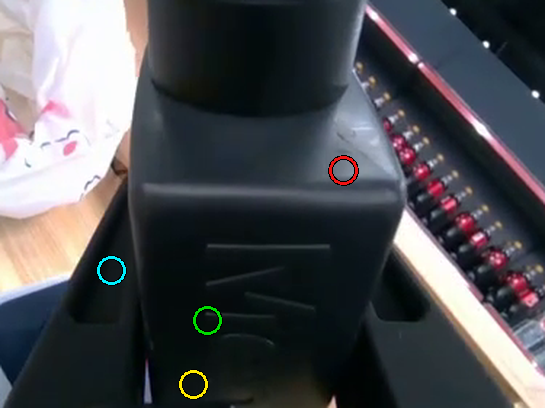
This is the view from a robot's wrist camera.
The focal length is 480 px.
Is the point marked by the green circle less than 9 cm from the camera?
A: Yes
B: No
A
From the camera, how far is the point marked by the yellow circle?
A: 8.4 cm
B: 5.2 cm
A
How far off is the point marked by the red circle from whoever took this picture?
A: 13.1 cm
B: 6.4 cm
B
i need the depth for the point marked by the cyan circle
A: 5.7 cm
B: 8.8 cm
B
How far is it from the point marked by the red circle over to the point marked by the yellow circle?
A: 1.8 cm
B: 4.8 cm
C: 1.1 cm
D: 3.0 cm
B
